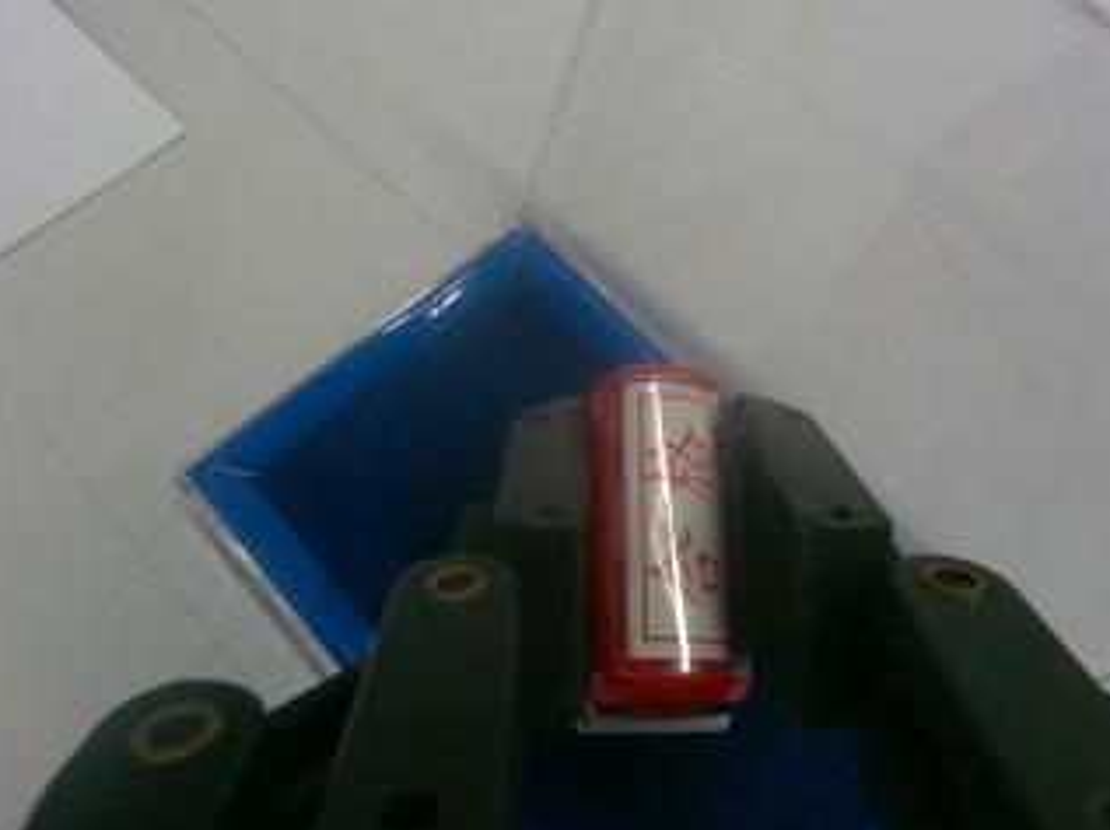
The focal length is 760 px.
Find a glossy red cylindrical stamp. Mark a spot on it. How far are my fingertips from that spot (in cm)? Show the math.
Where the fingertips would meet: pixel (650, 463), depth ~ 11.2 cm
Glossy red cylindrical stamp: pixel (667, 653), depth ~ 8.7 cm
Forward = object depth - fingertip depth = 8.7 - 11.2 = -2.5 cm
Right of the fingertips ~ 0.0 cm
Down from the fingertips ~ 2.0 cm
Total distance = sqrt(forward**2 + right**2 + down**2) = sqrt((-2.5)**2 + 0.0**2 + 2.0**2) = 3.2 cm
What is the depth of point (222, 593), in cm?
14.6
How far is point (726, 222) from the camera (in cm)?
18.5
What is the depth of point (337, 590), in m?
0.132
